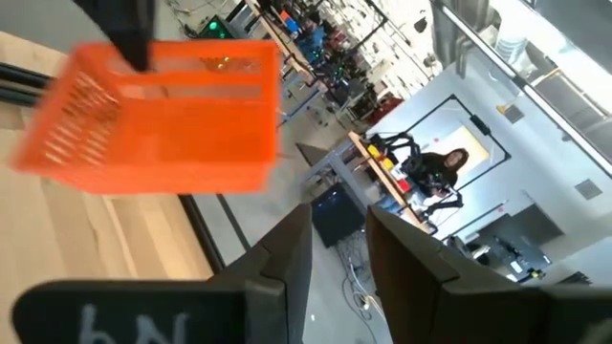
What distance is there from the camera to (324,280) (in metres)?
2.68

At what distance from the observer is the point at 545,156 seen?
11.171 ft

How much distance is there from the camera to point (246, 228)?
7.542 ft

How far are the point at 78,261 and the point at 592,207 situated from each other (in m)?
4.49

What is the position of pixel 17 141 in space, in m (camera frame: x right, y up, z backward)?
(-0.444, 0.043, -0.470)

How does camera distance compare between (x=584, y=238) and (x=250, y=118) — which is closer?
(x=250, y=118)

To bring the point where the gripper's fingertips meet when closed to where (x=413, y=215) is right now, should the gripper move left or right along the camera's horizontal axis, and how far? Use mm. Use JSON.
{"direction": "right", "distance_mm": 1044}

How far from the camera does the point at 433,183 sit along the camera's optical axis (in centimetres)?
332.8

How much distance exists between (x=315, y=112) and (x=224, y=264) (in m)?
5.09

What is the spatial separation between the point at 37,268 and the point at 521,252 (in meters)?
3.48

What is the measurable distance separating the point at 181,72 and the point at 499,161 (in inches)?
153.54

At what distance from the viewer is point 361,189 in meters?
3.27

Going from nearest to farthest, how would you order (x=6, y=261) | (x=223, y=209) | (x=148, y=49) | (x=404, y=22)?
(x=148, y=49) < (x=6, y=261) < (x=223, y=209) < (x=404, y=22)

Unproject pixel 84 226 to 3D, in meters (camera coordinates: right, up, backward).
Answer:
(-0.339, -0.087, -0.468)

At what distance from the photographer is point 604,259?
3267mm

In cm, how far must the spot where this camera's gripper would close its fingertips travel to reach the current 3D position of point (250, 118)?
18.7

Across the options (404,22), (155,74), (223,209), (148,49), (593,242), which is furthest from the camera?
(404,22)

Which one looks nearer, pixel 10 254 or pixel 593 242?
pixel 10 254

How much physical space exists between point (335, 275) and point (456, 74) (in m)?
3.22

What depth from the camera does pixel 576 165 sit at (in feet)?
10.88

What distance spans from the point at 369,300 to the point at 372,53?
138.33 inches

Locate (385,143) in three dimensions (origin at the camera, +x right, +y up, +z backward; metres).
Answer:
(0.930, 0.303, -3.544)

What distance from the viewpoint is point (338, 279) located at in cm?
287.5

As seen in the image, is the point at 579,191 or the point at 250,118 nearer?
the point at 250,118

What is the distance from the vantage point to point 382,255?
0.09 m

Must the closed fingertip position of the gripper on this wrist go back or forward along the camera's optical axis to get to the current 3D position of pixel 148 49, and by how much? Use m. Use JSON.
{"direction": "forward", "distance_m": 0.111}

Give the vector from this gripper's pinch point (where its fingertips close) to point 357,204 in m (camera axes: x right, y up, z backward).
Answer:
(0.495, -0.311, -2.887)
